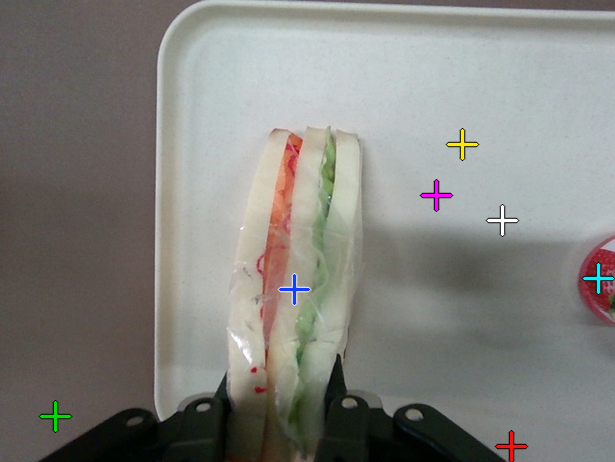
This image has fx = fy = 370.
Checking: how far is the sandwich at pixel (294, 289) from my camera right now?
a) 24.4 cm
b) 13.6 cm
b) 13.6 cm
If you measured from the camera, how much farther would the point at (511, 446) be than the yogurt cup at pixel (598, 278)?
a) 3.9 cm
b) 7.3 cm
a) 3.9 cm
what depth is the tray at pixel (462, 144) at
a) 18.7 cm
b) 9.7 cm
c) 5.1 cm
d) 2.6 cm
a) 18.7 cm
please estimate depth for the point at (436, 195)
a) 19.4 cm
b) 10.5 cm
a) 19.4 cm
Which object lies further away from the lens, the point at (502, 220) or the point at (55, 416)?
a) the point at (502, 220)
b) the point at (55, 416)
b) the point at (55, 416)
